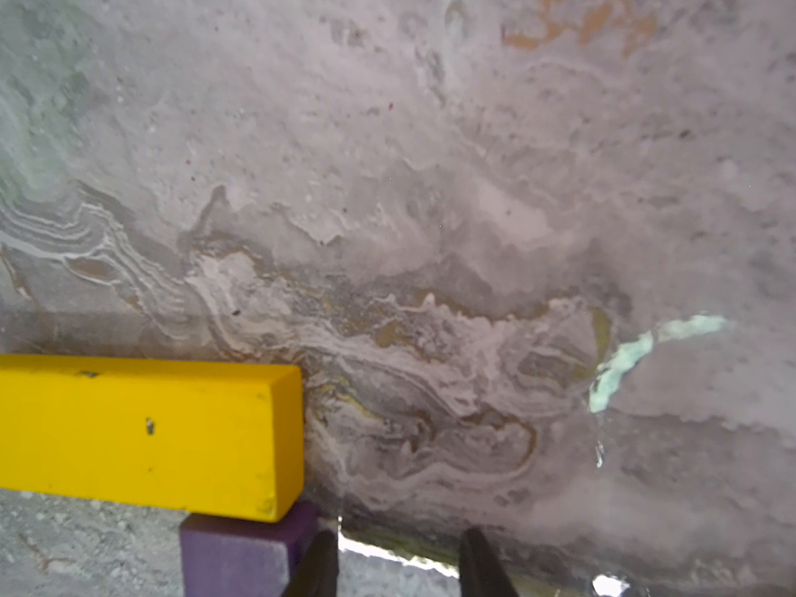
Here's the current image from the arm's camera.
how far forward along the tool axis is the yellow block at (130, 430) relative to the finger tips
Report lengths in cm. 1.0
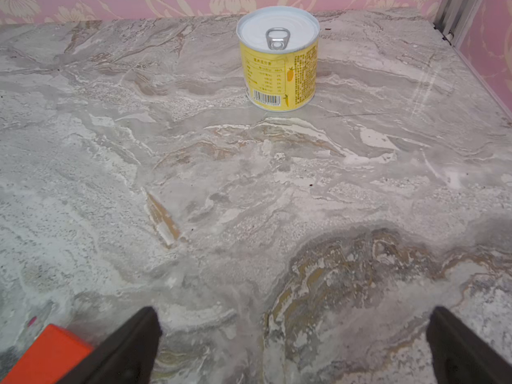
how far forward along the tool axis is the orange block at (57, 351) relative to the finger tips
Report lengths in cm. 2.3
